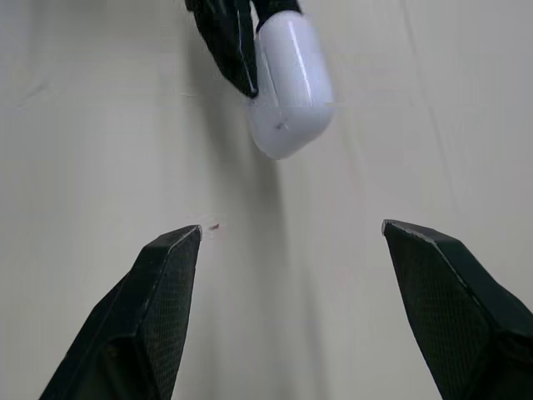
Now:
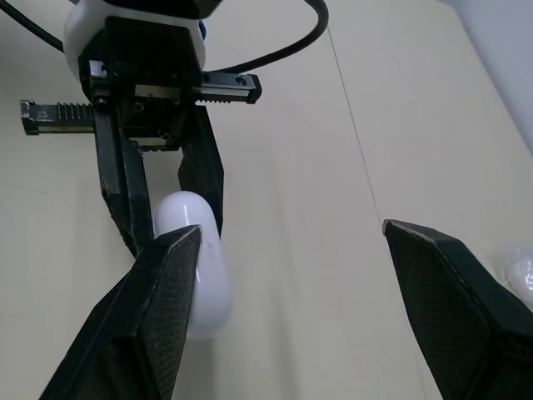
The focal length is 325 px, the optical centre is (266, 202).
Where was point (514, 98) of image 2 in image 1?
out of view
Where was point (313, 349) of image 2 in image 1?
[375, 244]
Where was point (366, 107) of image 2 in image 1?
[439, 13]
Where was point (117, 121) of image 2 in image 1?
moved
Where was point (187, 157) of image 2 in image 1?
moved
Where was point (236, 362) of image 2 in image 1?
[304, 247]
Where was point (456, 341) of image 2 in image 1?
on the gripper
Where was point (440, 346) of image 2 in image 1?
on the gripper
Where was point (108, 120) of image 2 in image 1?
moved
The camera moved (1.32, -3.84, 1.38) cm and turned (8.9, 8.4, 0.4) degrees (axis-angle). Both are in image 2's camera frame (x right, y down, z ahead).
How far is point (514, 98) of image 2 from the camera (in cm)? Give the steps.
Same point in image 1: out of view, so can't triangulate
Depth ≈ 58.1 cm
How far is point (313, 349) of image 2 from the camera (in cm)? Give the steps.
Same point in image 1: (375, 244)
Lens distortion: small
Without the rotation = (375, 244) rotated by (-8.9, -8.4, -0.4) degrees = (327, 294)
Disparity in y = 294 - 349 = -55 px
Pixels from centre = 294 - 202 = 92 px
Depth = (focal length · move down - pixels from centre · move ahead) / disparity = (325 · (-3.84) - 92 · 1.38) / (-55) = (-1248 - 126.96) / (-55) = -1374.96 / (-55) = 25.0 cm
